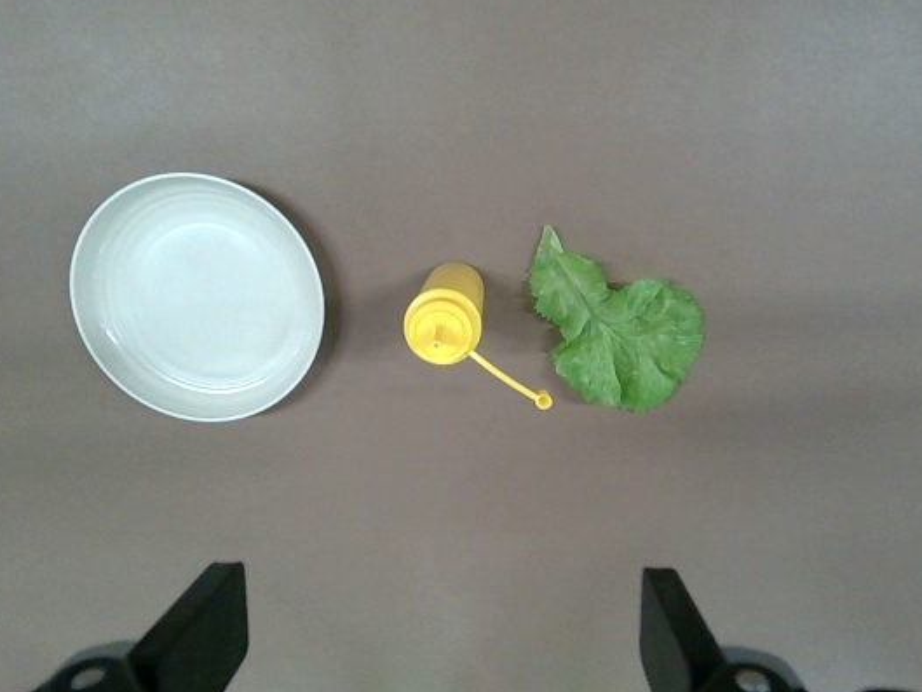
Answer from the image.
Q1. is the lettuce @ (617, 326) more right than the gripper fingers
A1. yes

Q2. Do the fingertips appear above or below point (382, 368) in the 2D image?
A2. below

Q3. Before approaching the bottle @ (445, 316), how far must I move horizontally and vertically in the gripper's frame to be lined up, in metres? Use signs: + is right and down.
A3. [-0.015, -0.045]

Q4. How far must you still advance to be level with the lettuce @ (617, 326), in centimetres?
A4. 37.7

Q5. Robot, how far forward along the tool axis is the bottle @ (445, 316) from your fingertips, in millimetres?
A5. 240

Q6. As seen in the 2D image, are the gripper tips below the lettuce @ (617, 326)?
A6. yes

